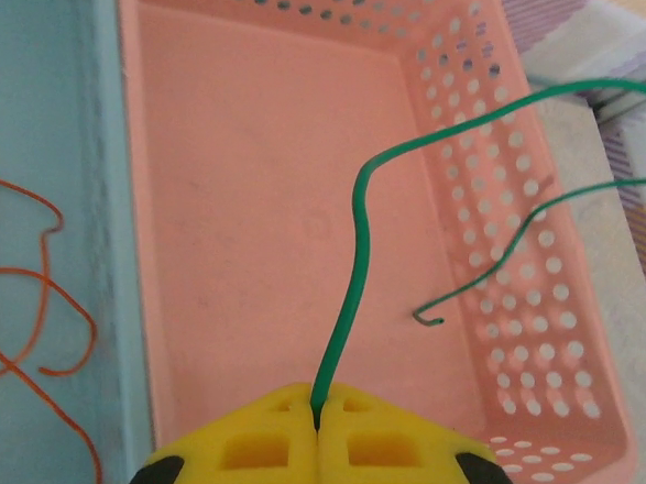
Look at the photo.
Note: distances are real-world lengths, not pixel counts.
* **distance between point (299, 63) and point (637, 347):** 0.363m
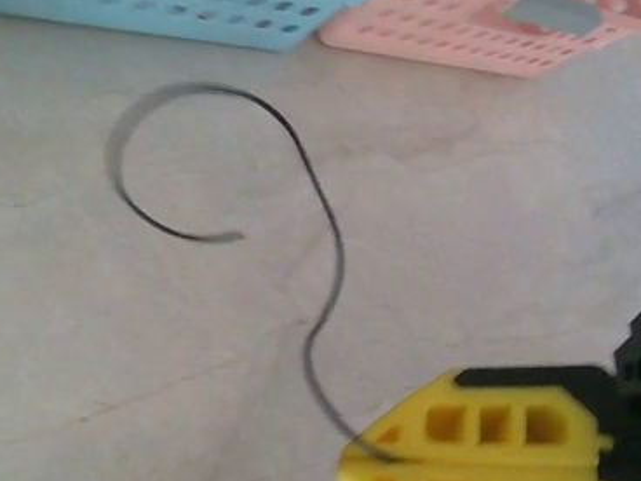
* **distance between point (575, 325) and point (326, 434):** 0.211m
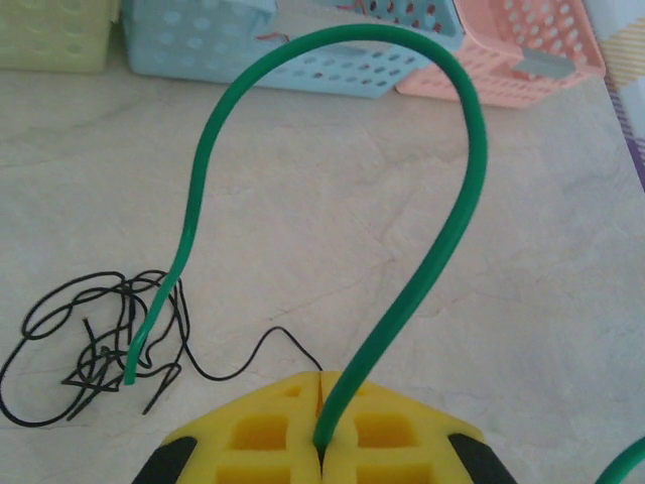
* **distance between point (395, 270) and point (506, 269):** 0.128m
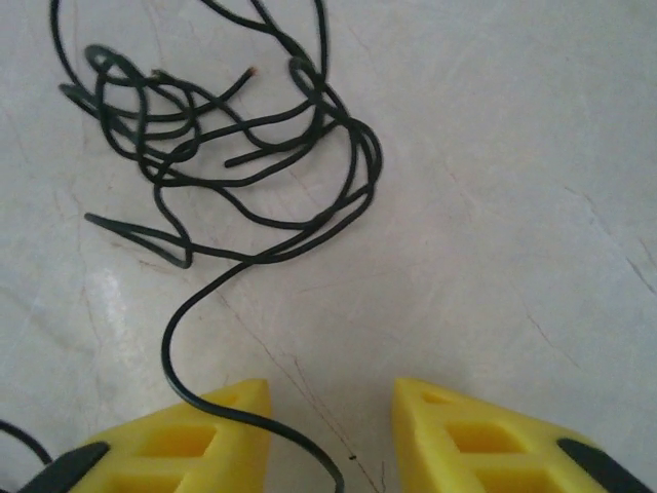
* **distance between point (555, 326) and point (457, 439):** 0.041m
